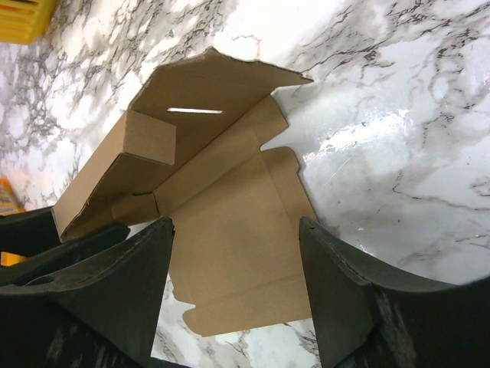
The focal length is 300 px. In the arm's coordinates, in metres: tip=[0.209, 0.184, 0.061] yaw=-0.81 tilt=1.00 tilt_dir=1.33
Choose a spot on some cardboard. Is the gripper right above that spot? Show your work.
Cardboard: at (235, 201)
Spot straight below the gripper: (286, 211)
Error right in the image ≈ -0.040 m
Error up in the image ≈ 0.005 m
Image right, in the arm's axes = (cos(yaw), sin(yaw)) = (cos(-0.81), sin(-0.81)) = (0.689, -0.724)
Image up, in the arm's axes = (-sin(yaw), cos(yaw)) = (0.724, 0.689)
Move = error right · image right + error up · image up = -0.040 · (0.689, -0.724) + 0.005 · (0.724, 0.689) = (-0.024, 0.032) m
New position = tip + move = (0.209, 0.184) + (-0.024, 0.032) = (0.185, 0.216) m
Length of the move = √((-0.024)² + 0.032²) = 0.040 m
Lined up (within 0.02 m)? 0.040 ≥ 0.02, so no
